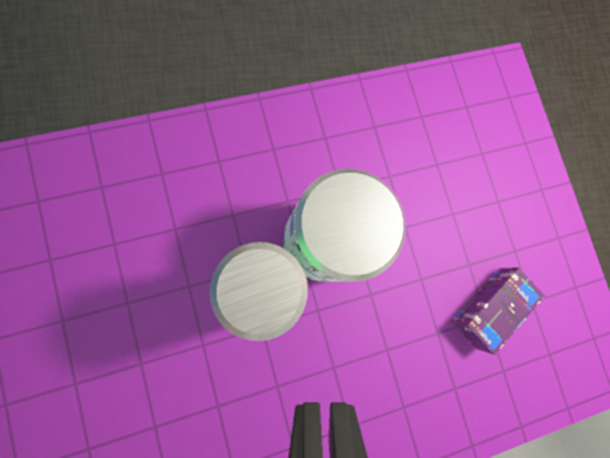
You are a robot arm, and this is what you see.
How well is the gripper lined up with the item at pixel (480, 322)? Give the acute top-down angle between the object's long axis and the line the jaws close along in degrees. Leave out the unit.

44

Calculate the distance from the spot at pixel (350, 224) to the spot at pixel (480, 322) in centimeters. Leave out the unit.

17.6

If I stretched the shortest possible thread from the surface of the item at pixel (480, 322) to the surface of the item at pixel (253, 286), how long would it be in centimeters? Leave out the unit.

15.9

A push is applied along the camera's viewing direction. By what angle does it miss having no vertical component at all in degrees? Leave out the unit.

79

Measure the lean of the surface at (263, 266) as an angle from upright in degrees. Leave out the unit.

90

